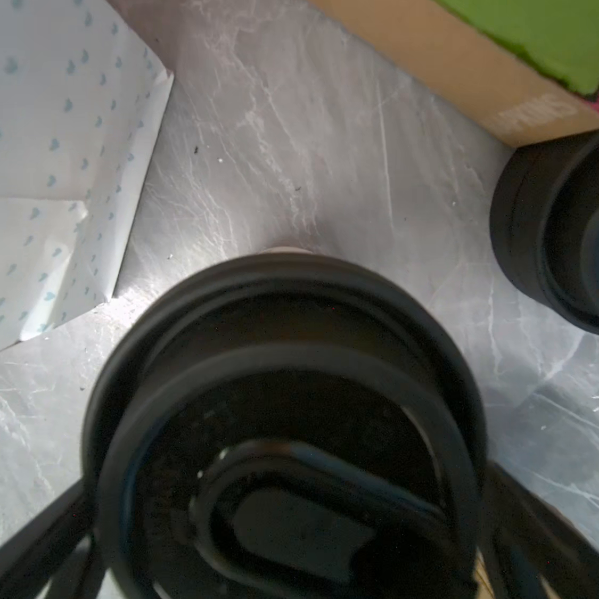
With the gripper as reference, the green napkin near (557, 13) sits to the right.
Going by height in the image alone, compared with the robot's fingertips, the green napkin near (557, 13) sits higher.
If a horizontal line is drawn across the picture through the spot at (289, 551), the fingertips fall above it.
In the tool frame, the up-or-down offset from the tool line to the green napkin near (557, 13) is 0.108 m up.
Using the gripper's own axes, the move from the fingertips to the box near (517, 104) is 0.081 m right, 0.082 m up and 0.082 m forward.
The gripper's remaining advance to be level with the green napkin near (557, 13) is 0.083 m.
